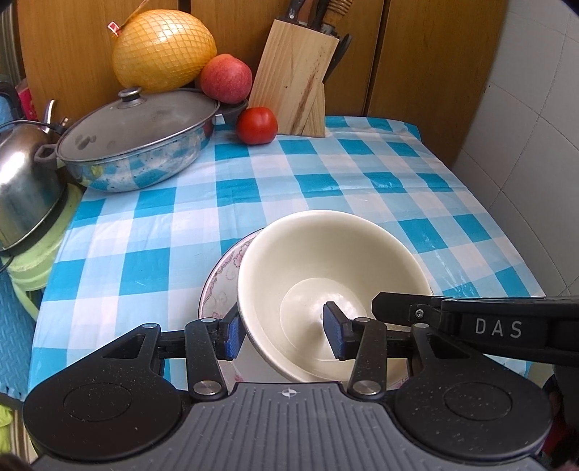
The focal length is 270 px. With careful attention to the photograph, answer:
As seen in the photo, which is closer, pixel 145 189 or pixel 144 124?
pixel 144 124

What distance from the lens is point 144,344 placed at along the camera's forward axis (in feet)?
0.26

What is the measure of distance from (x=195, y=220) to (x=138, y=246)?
0.08 meters

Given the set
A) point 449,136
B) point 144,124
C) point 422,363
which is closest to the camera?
point 422,363

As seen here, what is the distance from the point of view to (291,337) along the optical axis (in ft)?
0.51

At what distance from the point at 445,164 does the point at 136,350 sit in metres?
0.91

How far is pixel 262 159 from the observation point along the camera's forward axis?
16.23 inches

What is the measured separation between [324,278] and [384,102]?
548mm

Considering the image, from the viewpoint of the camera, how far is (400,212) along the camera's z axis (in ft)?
1.16

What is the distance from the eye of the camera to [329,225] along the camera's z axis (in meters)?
0.17

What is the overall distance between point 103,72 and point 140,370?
0.58 meters

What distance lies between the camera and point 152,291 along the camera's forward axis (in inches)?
9.47

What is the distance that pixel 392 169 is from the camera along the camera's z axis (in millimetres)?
434

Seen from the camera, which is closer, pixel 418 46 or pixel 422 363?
pixel 422 363

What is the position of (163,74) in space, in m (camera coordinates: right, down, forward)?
(-0.182, -0.248, 0.305)

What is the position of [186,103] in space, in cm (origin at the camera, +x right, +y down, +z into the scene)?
(-15.0, -20.8, 33.8)

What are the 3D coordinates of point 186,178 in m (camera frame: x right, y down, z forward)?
(-0.149, -0.098, 0.366)

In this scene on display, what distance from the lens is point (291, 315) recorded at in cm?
16.5

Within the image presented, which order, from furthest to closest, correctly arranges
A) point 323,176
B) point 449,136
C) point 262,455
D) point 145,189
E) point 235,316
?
point 449,136 → point 323,176 → point 145,189 → point 235,316 → point 262,455

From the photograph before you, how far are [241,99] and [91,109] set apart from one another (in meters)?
0.35

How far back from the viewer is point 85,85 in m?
0.36

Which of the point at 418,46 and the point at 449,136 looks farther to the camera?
the point at 449,136

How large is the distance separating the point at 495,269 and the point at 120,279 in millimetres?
471
